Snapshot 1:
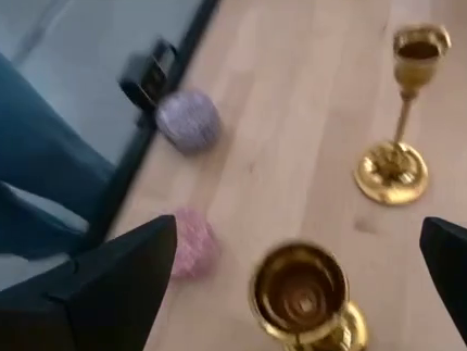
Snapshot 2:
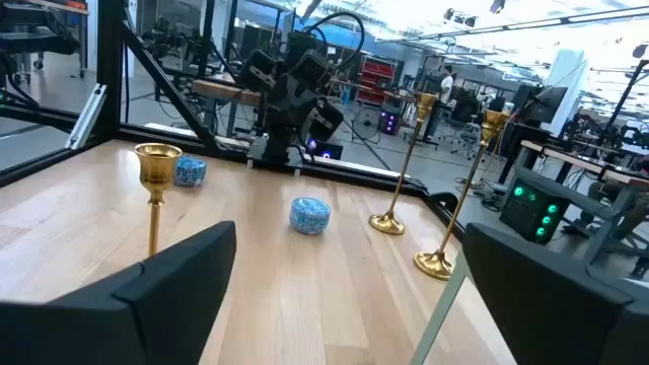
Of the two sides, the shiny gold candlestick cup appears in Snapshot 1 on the right.
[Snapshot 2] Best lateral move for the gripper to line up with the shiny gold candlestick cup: left.
